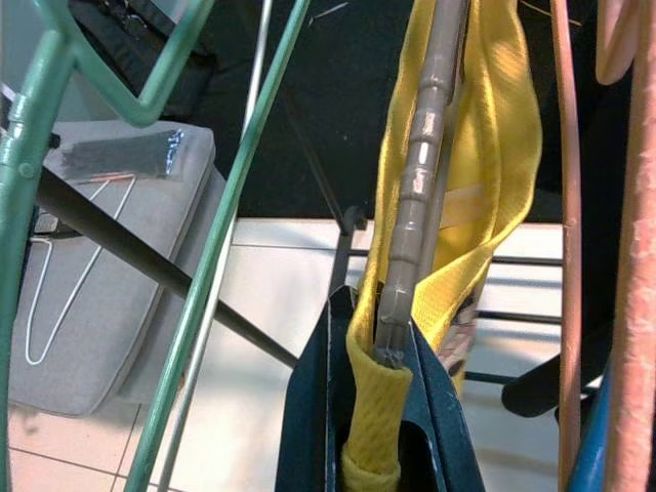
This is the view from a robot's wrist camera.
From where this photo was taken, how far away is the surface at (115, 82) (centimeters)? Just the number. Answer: 12
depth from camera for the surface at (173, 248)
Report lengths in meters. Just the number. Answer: 0.72
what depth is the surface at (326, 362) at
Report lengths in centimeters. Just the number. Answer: 8
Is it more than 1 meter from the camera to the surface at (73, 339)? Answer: No
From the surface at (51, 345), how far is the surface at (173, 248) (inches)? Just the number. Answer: 9
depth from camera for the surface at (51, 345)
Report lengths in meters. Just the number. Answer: 0.65
